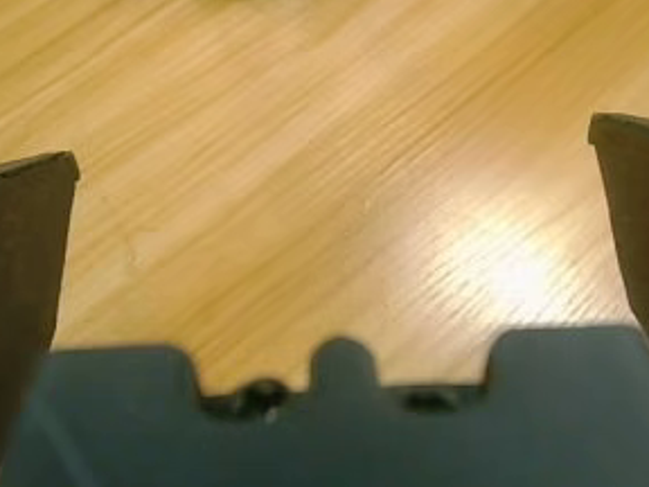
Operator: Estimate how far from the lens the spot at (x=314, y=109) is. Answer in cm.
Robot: Depth: 30.9cm.
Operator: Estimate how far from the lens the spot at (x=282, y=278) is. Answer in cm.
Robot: Depth: 29.2cm.
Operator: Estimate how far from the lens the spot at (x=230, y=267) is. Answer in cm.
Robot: Depth: 29.0cm.
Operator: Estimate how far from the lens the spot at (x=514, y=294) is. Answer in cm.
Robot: Depth: 30.3cm.
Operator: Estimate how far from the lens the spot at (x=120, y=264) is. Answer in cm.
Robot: Depth: 28.4cm.
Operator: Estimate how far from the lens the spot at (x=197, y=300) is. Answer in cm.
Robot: Depth: 28.5cm.
